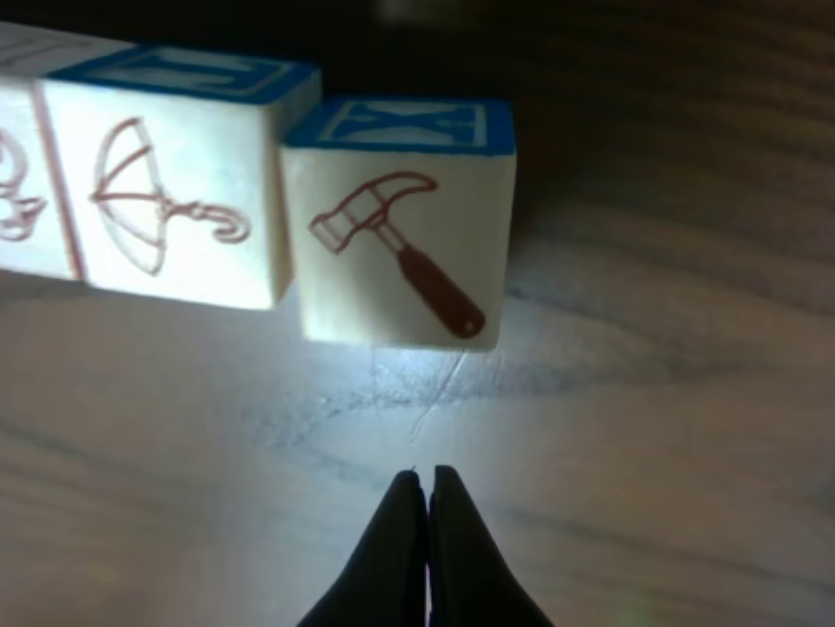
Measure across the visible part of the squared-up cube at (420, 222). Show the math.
Actual size: about 2.9 cm
Edge pixels: (288, 218), (509, 226)
Size in pixels = sqrt((509 - 288)^2 + (226 - 218)^2) = 221 px
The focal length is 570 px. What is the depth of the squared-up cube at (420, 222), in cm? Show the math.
Depth = focal length * actual size / size in pixels = 570 * 2.9 / 221 = 7.5 cm
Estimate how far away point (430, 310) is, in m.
0.081
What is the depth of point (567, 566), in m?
0.159
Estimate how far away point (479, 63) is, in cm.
9.1
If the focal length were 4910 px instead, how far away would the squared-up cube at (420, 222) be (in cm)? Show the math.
Depth = focal length * actual size / size in pixels = 4910 * 2.9 / 221 = 64.4 cm
